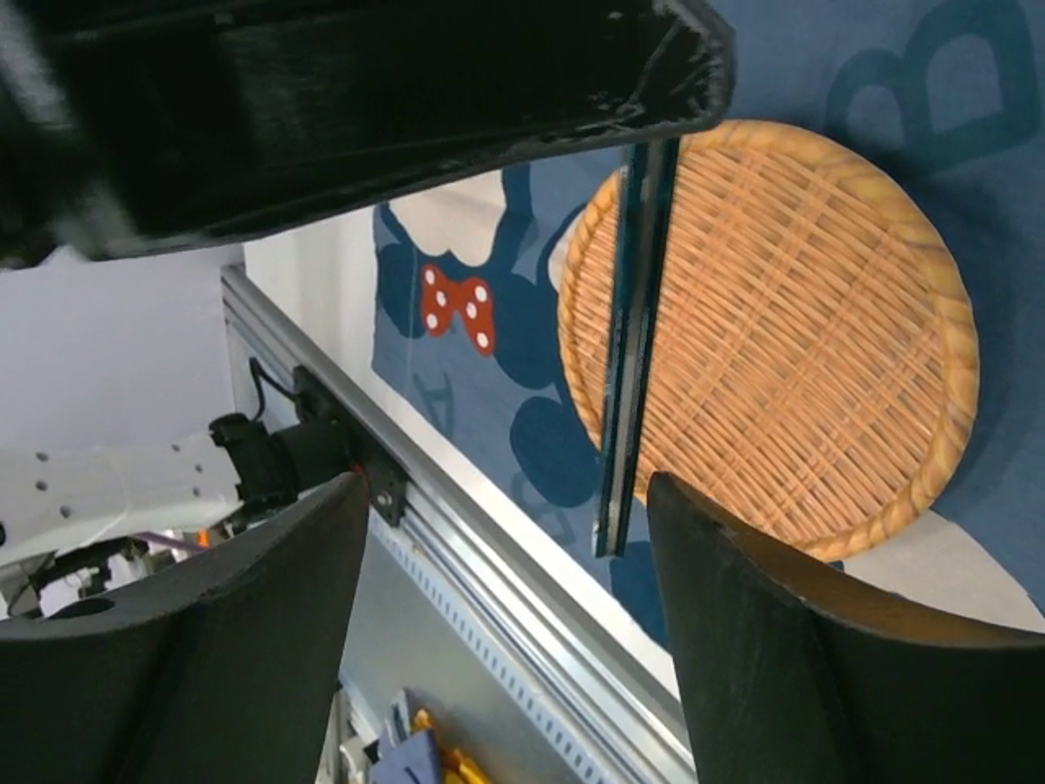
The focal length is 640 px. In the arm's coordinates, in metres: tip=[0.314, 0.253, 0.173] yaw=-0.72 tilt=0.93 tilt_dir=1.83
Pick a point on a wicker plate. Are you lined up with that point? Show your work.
Wicker plate: pixel (813, 383)
Spot straight below the gripper: (803, 346)
Offset right in the image: about 0.007 m
Offset up in the image: about -0.013 m
Image right, in the arm's axes = (cos(yaw), sin(yaw)) = (cos(-0.72), sin(-0.72)) = (0.752, -0.659)
Image up, in the arm's axes = (-sin(yaw), cos(yaw)) = (0.659, 0.752)
Move = offset right * image right + offset up * image up = 0.007 * (0.752, -0.659) + (-0.013) * (0.659, 0.752) = (-0.003, -0.014) m
Target = tip + move = (0.314, 0.253) + (-0.003, -0.014) = (0.311, 0.239) m
Distance to move = sqrt((-0.003)^2 + (-0.014)^2) = 0.014 m
Lined up (within 0.02 m)? 0.014 < 0.02, so yes
